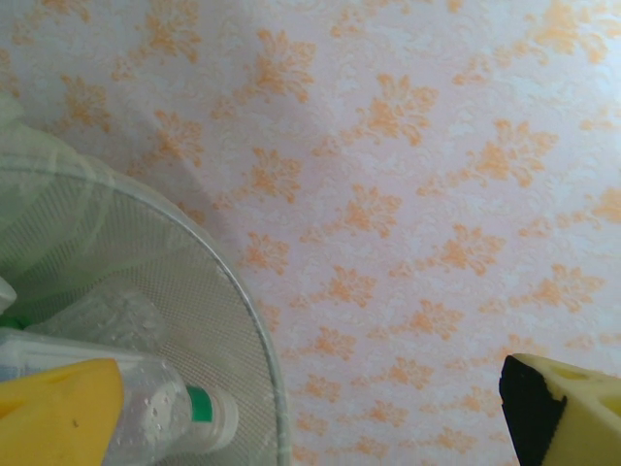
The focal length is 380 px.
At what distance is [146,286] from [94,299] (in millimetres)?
33

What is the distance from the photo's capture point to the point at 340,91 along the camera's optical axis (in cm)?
29.3

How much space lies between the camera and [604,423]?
0.201 feet

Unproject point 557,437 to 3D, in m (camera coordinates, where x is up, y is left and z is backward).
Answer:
(-0.039, -0.048, -0.072)

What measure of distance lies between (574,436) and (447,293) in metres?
0.321

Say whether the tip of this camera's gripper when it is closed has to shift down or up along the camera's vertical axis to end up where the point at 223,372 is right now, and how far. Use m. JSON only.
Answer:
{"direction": "down", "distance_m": 0.065}

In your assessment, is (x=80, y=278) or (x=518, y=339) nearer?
(x=80, y=278)

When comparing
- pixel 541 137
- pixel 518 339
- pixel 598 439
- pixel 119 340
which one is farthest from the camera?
pixel 518 339

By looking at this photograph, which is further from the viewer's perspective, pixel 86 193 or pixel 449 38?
pixel 449 38

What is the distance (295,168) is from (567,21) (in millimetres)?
214

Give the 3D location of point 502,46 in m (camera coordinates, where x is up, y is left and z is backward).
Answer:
(0.124, -0.130, -0.250)

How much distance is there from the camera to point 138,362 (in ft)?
0.692

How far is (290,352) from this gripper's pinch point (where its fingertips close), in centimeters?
40.9

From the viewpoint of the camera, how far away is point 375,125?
30.1cm

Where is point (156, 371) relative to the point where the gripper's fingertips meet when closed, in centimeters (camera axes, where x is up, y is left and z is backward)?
(-4.3, 8.6, -12.1)

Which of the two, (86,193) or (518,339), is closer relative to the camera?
(86,193)

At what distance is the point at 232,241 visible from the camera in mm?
406

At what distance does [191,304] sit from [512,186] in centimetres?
26.2

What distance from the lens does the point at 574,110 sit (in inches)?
10.24

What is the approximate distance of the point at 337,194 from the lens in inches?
13.54

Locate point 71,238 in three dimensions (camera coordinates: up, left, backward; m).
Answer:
(-0.003, 0.141, -0.228)

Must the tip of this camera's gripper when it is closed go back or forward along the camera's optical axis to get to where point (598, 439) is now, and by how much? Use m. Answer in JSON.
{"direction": "back", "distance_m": 0.032}

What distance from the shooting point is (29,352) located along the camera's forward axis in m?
0.171

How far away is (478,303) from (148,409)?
0.305 m

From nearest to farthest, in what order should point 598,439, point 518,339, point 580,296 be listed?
1. point 598,439
2. point 580,296
3. point 518,339

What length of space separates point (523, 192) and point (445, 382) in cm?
25.2

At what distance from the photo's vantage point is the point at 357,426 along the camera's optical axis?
0.541 metres
